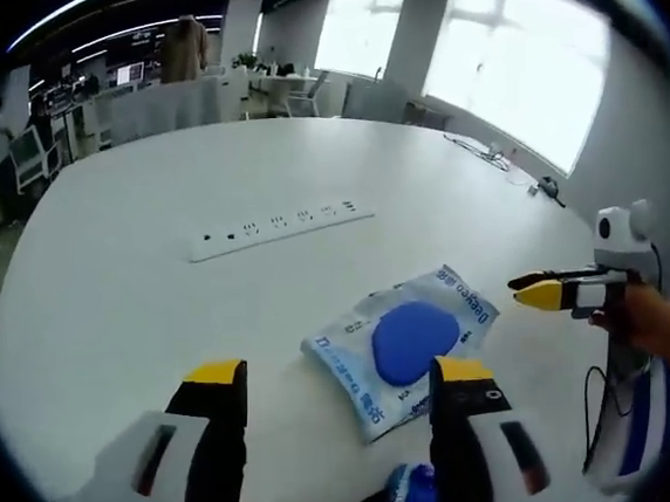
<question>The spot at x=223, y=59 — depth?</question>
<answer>Around 360.2 cm.</answer>
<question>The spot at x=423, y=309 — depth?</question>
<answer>Around 25.8 cm.</answer>
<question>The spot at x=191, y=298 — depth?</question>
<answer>Around 22.8 cm.</answer>
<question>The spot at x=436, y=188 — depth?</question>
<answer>Around 55.6 cm.</answer>
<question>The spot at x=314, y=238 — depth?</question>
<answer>Around 33.6 cm.</answer>
